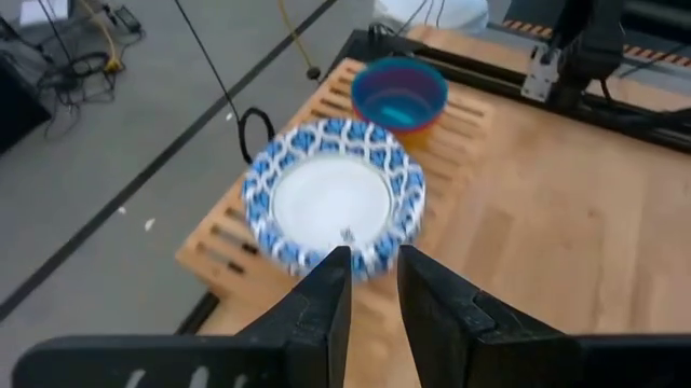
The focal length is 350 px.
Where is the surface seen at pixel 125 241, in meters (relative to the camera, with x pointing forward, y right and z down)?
(1.506, -0.967, 0.194)

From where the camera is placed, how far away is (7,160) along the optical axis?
178.0cm

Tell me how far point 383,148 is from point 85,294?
155.2 cm

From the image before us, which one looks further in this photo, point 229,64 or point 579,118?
point 229,64

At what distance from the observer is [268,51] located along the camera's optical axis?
2174 millimetres

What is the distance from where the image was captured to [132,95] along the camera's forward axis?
2.000 metres

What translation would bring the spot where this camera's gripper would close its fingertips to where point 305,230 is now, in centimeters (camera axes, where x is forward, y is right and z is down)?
(25.0, -5.5, 1.5)

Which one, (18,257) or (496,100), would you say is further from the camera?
(18,257)

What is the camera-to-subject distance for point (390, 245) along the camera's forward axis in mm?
325

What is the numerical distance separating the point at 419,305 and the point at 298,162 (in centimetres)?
32.2

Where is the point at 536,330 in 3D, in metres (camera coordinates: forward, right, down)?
(0.056, 0.031, 0.022)

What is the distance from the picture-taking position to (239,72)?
2070mm

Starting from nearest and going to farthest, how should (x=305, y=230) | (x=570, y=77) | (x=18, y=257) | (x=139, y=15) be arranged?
(x=305, y=230) → (x=570, y=77) → (x=18, y=257) → (x=139, y=15)

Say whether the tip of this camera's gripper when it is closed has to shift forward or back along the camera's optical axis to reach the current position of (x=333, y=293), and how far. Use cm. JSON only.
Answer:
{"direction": "back", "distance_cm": 4.0}

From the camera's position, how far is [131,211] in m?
1.585

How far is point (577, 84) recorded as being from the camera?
2.164 ft

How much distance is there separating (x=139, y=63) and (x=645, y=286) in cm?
258.0

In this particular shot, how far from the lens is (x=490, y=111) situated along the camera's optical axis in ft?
1.613

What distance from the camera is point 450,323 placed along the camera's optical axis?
0.223 feet

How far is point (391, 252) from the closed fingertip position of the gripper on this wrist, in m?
0.217

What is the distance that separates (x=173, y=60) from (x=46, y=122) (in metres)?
0.762

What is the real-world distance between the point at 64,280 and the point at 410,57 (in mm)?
1596

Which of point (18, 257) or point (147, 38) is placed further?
point (147, 38)

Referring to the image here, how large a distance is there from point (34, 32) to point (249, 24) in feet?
4.371

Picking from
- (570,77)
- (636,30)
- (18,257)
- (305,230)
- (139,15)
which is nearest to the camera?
(305,230)

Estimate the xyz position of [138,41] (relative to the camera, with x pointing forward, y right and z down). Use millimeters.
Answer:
(2270, -1376, -1025)

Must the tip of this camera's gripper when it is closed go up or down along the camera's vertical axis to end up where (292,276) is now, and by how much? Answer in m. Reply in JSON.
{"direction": "down", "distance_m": 0.064}
